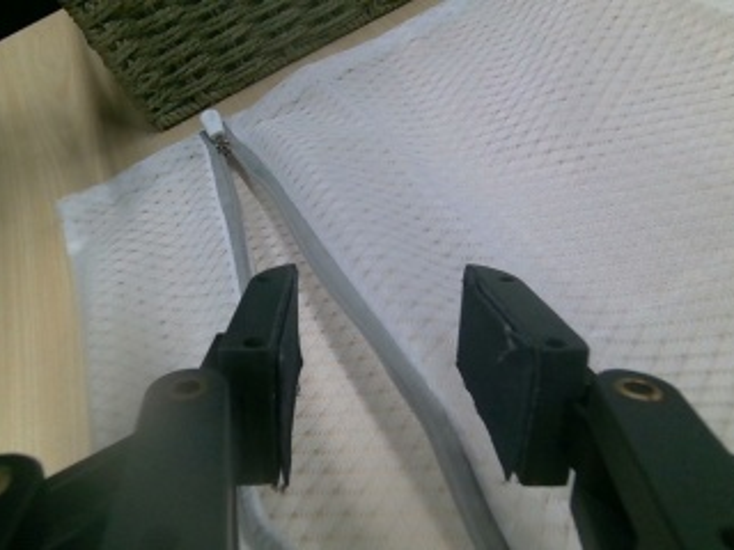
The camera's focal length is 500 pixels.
The spot at (260, 92) has a depth from the camera of 280 mm.
Looking through the camera, the spot at (537, 415) is about 75 mm away.
The distance from the camera to the spot at (547, 415) comes out to 75 mm.
Looking through the camera, the spot at (365, 250) is about 192 mm away.
The Euclidean distance from the spot at (365, 250) to the spot at (537, 415) measures 123 mm.
